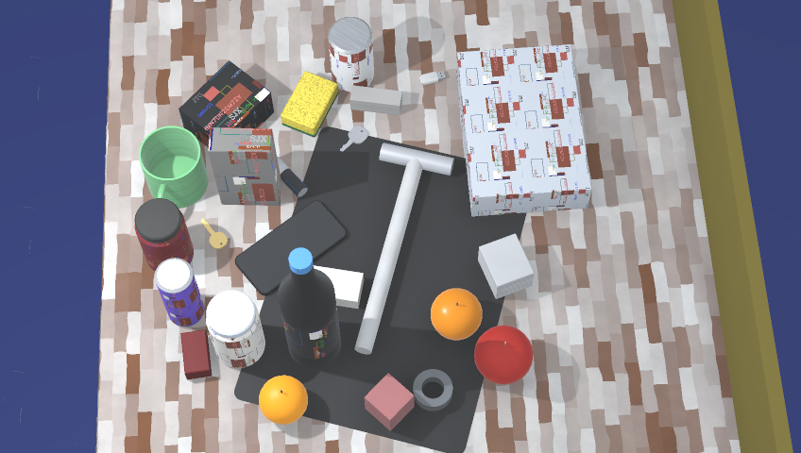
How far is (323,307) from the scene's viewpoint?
2.04 meters

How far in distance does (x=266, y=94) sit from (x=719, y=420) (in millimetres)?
817

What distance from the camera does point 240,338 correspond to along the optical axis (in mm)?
2113

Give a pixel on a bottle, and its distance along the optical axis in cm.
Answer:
(309,312), 203.4 cm

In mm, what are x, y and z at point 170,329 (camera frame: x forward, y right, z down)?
(2239, -333, 150)

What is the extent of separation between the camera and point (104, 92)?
136.76 inches

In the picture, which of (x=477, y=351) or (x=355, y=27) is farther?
(x=355, y=27)

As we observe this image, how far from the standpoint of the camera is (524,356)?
214.6cm

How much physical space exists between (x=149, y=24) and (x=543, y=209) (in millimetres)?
698

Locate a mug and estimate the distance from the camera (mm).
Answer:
(174,165), 2349 mm

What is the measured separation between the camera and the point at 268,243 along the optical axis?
2.29m

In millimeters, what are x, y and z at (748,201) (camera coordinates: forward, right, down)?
(2100, 472, -34)

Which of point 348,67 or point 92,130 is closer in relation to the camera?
point 348,67

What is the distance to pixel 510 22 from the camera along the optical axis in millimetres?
2458

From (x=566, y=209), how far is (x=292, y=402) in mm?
513

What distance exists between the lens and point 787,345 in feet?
10.49

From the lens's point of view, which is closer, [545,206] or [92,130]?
[545,206]

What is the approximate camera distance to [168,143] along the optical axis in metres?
2.32

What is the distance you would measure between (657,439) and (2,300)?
1630mm
